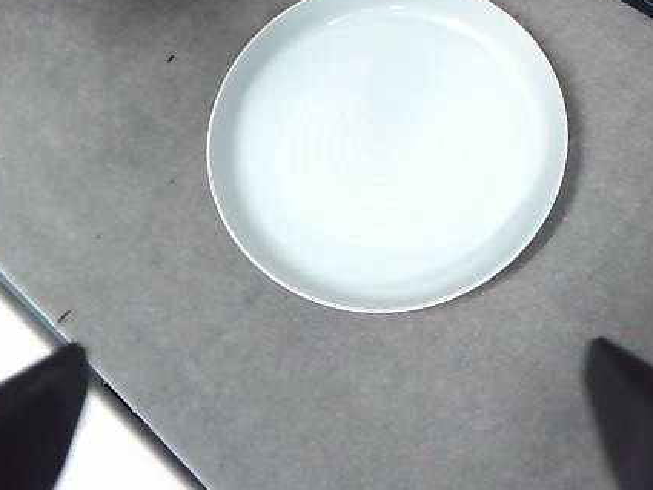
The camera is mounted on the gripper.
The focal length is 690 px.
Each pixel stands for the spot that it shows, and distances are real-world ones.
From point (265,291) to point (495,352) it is 5 inches.
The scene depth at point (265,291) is 14 inches.
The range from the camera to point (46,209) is 16 inches.
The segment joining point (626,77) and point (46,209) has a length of 13 inches.
